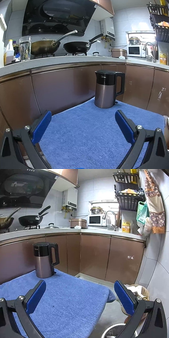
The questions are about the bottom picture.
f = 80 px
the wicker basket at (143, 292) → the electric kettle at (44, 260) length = 991 millimetres
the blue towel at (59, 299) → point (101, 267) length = 861 millimetres
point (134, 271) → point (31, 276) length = 1131 millimetres
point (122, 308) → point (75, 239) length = 1055 millimetres
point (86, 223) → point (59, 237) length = 875 millimetres
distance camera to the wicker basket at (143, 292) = 615 millimetres
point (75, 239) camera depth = 1082 millimetres
